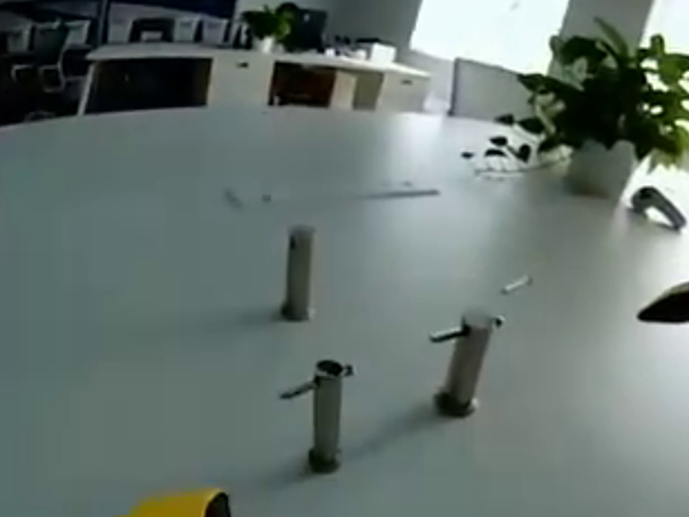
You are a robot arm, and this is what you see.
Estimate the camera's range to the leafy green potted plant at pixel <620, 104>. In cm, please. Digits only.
74.8
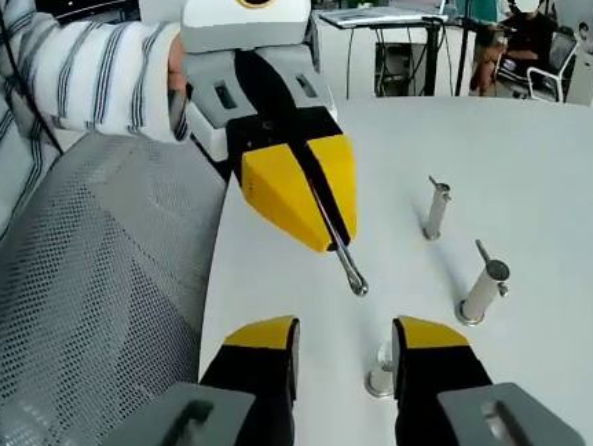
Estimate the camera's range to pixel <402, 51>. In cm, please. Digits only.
209.6
